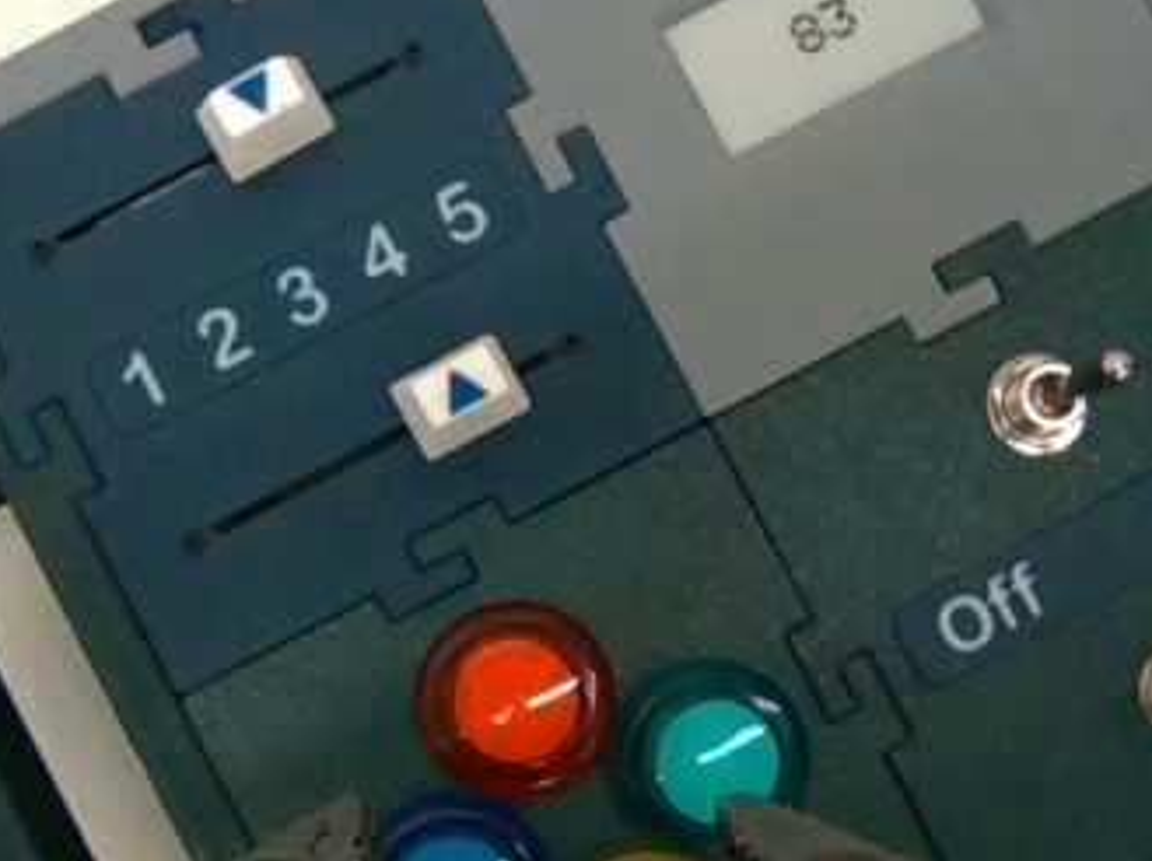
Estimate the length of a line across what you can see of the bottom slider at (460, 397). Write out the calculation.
Actual span ≈ 2.0 cm
Edges: (406, 427), (514, 369)
Span in pixels = √((514 - 406)² + (427 - 369)²) = 123 px
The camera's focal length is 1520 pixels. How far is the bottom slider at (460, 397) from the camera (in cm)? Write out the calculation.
Depth = focal length × actual span / span in pixels = 1520 × 2.0 / 123 = 24.7 cm
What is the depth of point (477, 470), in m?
0.253
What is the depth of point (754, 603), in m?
0.253
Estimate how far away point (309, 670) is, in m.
0.254
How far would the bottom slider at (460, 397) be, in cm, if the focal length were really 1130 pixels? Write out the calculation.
Depth = focal length × actual span / span in pixels = 1130 × 2.0 / 123 = 18.4 cm
